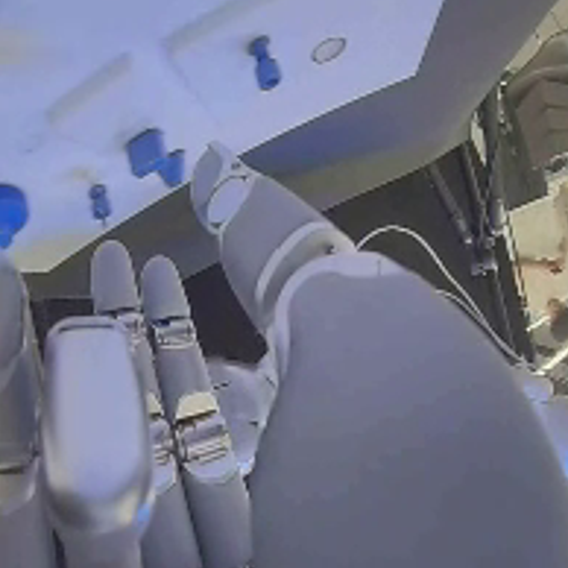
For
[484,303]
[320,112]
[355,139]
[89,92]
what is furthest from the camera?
[484,303]

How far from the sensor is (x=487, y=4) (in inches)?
9.72

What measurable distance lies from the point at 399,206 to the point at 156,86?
0.638m

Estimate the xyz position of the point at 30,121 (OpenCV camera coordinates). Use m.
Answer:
(-0.128, -0.070, 0.173)

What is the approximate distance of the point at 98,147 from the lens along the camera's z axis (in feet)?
0.736

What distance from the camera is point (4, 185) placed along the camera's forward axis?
0.671 feet

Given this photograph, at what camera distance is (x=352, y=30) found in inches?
8.79

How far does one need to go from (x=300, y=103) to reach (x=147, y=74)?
13.3 centimetres

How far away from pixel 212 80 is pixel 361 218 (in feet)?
1.890

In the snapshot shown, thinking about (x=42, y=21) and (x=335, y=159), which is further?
(x=335, y=159)

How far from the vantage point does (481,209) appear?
0.745 m

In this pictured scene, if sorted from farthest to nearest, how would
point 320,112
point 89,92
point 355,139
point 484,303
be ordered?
point 484,303, point 355,139, point 320,112, point 89,92

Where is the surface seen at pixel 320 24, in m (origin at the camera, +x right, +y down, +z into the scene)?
(0.020, -0.116, 0.205)

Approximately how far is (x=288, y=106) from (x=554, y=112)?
1.950 m

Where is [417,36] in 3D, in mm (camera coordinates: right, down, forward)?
(96, -146, 262)

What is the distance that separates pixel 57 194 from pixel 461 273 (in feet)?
2.387

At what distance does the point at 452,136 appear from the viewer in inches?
23.60

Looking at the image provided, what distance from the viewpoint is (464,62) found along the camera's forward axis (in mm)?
337

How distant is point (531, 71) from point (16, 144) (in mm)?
2076

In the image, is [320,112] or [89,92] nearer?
[89,92]

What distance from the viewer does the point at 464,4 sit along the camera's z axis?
9.41 inches

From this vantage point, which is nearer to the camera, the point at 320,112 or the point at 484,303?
the point at 320,112

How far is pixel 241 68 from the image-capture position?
0.709ft
